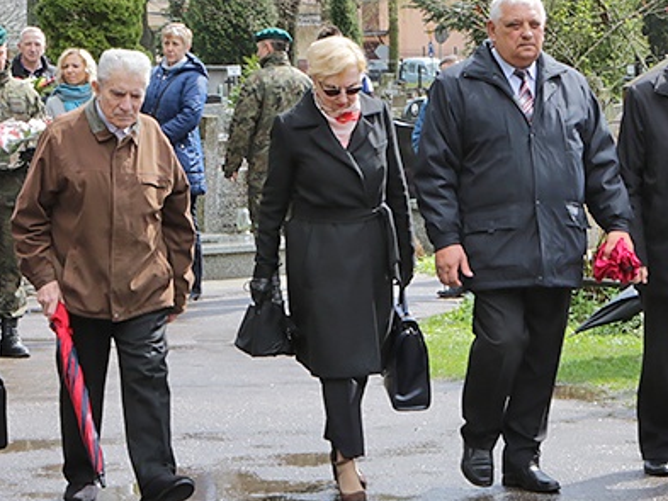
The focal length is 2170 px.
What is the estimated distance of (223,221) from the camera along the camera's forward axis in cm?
2125

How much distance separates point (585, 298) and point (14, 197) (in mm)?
4789

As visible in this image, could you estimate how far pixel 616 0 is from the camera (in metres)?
19.8

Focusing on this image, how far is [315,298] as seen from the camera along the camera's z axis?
856 centimetres

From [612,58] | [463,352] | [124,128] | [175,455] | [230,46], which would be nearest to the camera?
[124,128]

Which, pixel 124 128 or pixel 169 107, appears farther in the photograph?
pixel 169 107

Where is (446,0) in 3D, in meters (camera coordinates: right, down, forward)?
(2.60, -5.80, 50.39)

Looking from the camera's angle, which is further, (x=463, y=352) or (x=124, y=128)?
(x=463, y=352)

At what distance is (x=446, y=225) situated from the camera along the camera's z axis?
27.8 ft

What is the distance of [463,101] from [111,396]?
3915mm

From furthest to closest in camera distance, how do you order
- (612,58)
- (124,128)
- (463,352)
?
1. (612,58)
2. (463,352)
3. (124,128)

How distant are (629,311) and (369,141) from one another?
5.94 feet

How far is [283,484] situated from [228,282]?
10.3 meters

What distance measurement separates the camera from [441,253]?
8.43 m

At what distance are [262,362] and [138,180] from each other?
5.07 m

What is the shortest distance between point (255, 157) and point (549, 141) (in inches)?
289

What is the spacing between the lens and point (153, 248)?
8.38m

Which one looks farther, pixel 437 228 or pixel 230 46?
pixel 230 46

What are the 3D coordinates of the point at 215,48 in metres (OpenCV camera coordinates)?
(-2.92, -4.96, 53.56)

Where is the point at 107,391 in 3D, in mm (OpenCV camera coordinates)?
(-1236, 773, 11928)

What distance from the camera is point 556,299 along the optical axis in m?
8.72

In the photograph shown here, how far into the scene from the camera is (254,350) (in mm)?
8594

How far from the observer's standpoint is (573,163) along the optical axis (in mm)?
8638
